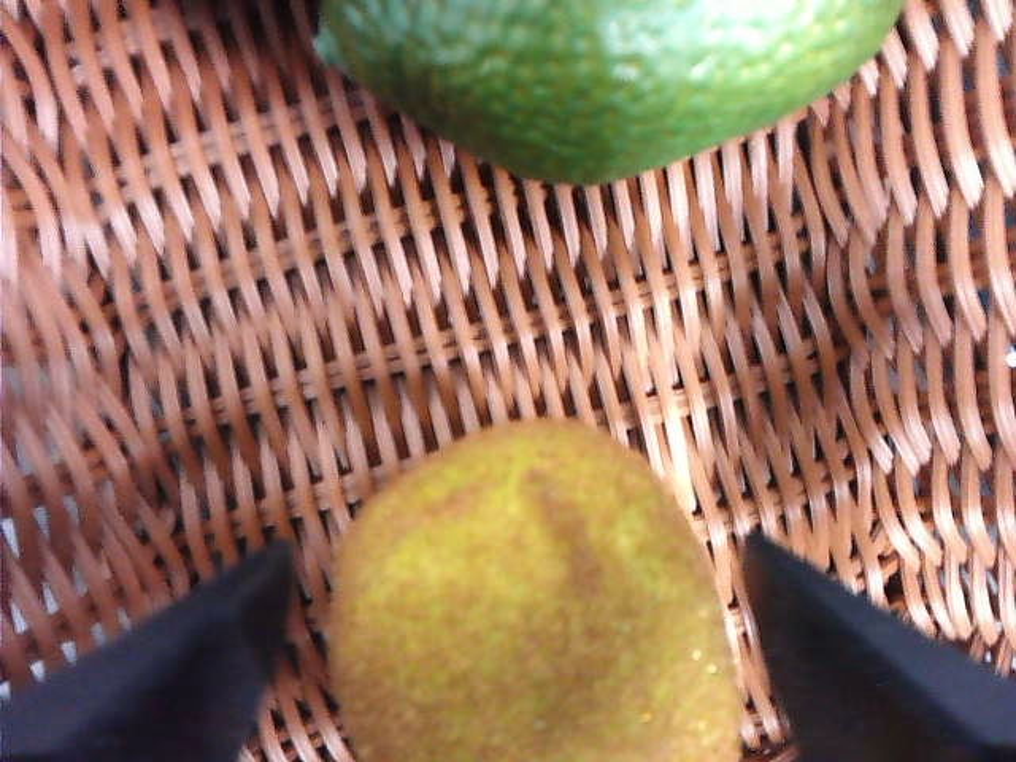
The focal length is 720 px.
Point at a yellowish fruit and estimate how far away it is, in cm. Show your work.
Pixel: (534, 605)
Edge pixels: (334, 590), (715, 590)
Apparent size = 715 - 334 = 381 px
Real size: about 5.2 cm
Distance from the camera = focal length * real size / apparent size = 720 * 5.2 / 381 = 9.8 cm
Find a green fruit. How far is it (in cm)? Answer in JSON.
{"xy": [611, 72], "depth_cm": 8.8}
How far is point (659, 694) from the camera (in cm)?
9.3
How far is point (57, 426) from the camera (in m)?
0.117
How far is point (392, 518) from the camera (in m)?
0.096
